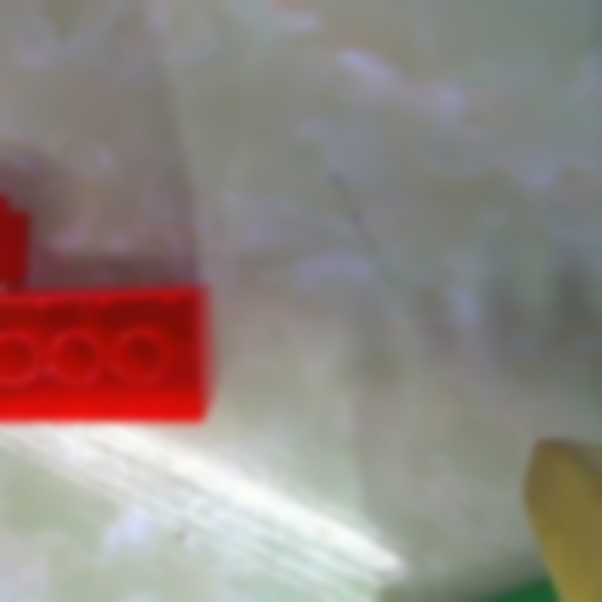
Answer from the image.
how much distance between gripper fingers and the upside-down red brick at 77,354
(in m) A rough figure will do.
0.06

